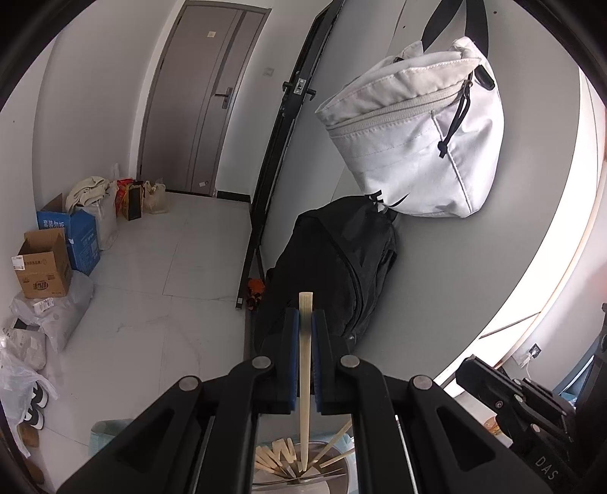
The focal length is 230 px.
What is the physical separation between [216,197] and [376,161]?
219.9cm

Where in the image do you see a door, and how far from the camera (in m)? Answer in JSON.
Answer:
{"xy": [201, 95], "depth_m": 1.568}

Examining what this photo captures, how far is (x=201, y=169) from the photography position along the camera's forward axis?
198.5 cm

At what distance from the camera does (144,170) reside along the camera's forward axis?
179.6 cm

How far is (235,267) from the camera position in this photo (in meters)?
1.34

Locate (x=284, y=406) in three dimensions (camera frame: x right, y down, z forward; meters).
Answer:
(-0.006, 0.047, 0.064)

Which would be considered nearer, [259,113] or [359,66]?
[359,66]

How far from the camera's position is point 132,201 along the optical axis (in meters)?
1.31

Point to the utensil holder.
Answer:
(304, 477)

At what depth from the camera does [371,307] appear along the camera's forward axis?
0.37 m

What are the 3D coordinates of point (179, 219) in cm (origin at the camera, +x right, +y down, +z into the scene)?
(-94.0, -30.2, 158.1)

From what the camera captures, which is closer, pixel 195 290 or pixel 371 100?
pixel 371 100

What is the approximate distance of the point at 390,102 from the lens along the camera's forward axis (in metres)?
0.16

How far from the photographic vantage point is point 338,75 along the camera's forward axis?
661 mm

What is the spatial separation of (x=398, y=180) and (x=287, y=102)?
569 mm

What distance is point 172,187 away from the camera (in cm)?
198.8

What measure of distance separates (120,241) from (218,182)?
1203 mm

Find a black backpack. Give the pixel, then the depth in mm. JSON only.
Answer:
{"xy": [342, 266], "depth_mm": 342}

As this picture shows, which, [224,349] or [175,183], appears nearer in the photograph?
[224,349]

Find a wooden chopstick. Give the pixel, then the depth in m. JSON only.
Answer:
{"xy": [304, 384], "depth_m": 0.117}

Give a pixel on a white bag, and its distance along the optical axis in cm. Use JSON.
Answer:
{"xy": [417, 137], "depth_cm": 18.6}

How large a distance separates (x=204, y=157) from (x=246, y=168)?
0.43 m
